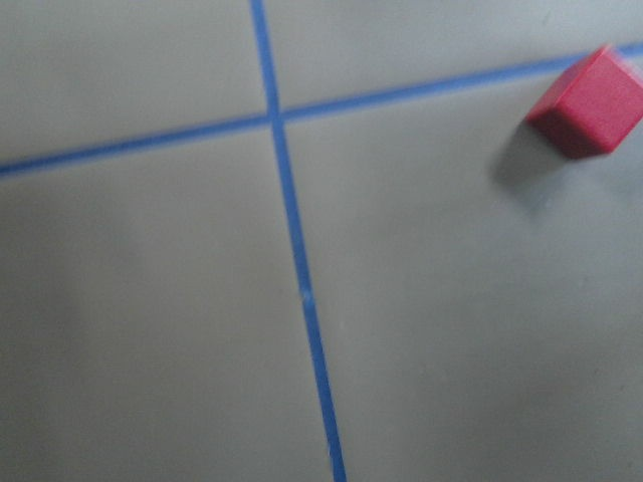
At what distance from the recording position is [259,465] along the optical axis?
364 millimetres

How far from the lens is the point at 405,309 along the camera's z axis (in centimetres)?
35.7

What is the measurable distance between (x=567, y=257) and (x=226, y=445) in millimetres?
299

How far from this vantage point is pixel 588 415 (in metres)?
0.358

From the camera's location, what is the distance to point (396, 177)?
0.353m

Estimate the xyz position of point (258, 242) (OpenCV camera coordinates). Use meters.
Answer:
(-0.048, -0.001, 0.357)

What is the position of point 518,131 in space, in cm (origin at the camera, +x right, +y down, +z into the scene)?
(14.7, -8.4, 34.9)

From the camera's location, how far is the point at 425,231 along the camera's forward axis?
1.162 ft

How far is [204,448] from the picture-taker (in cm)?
36.5

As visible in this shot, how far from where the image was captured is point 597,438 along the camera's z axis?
359mm

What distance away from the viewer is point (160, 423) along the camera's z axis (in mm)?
365

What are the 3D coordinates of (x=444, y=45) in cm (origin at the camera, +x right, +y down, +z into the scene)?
(9.1, -14.7, 34.6)

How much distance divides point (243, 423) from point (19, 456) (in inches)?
7.14

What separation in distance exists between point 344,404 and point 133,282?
18.8 centimetres

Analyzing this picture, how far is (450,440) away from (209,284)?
0.222m

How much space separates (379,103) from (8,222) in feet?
0.980

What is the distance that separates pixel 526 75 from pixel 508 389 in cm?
23.7

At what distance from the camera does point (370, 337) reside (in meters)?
0.359
